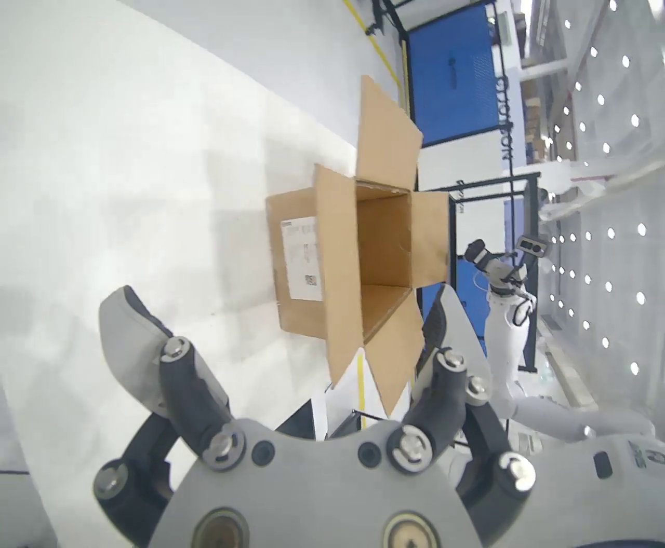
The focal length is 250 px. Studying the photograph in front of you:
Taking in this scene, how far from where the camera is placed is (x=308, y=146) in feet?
1.61

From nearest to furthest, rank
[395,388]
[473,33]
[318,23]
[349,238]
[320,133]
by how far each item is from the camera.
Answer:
[349,238] → [395,388] → [320,133] → [318,23] → [473,33]

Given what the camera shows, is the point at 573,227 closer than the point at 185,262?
No

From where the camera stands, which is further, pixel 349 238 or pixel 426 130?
pixel 426 130

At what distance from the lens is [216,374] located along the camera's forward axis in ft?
1.09

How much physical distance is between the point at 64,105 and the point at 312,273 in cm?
31.9

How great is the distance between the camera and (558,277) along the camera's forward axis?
4.40m

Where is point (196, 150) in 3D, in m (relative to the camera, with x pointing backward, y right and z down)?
(-0.302, -0.151, -0.160)

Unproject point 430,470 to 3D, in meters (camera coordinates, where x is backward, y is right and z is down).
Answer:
(-0.053, 0.025, 0.043)

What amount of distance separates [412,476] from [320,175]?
211 mm

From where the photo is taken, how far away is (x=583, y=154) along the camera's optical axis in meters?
3.53

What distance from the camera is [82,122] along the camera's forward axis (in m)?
0.21

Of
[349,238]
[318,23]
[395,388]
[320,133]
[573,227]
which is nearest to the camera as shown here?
[349,238]

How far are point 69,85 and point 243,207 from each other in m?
0.22

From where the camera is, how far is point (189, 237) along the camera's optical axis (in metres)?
0.30

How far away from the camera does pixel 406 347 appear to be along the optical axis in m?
0.48

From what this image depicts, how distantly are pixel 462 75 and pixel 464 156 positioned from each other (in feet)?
3.10

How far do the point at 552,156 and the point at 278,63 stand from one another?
4.80m

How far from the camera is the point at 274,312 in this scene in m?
0.43

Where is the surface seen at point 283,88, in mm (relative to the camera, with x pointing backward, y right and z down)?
(-1322, -186, -1036)

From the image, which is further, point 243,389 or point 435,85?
point 435,85

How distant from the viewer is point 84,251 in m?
0.22

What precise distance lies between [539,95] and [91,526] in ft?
19.19
